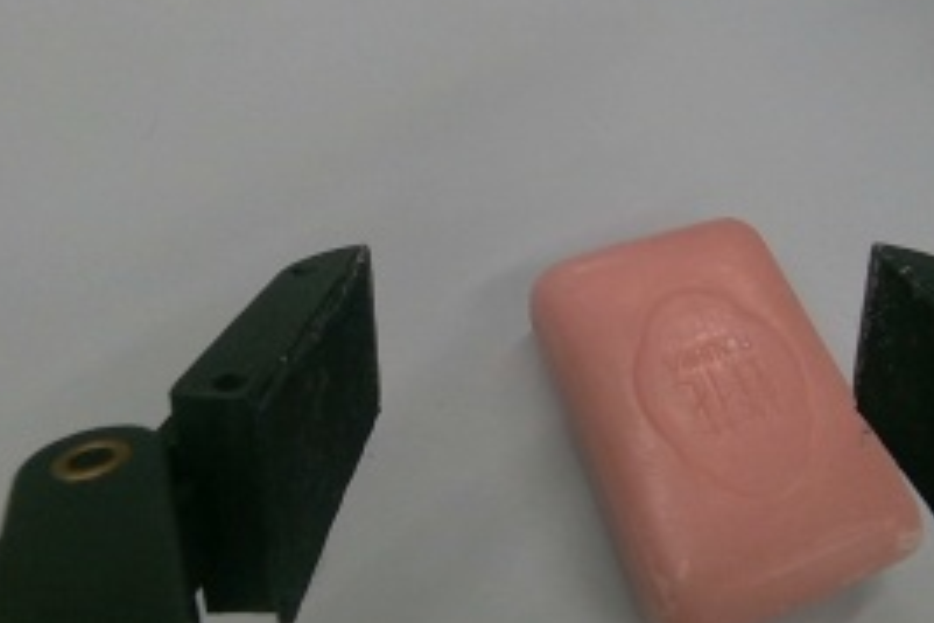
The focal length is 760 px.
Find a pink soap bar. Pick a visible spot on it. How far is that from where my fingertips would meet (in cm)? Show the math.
Where the fingertips would meet: pixel (603, 302), depth ≈ 11.4 cm
Pink soap bar: pixel (725, 428), depth ≈ 14.0 cm
Ahead = object depth - fingertip depth = 14.0 - 11.4 = 2.6 cm
Right of the fingertips ≈ 2.5 cm
Down from the fingertips ≈ 2.5 cm
Distance = √(ahead² + right² + down²) = √(2.6² + 2.5² + 2.5²) = 4.4 cm
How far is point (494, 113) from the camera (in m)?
0.215
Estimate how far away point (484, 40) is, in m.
0.230
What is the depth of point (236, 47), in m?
0.224
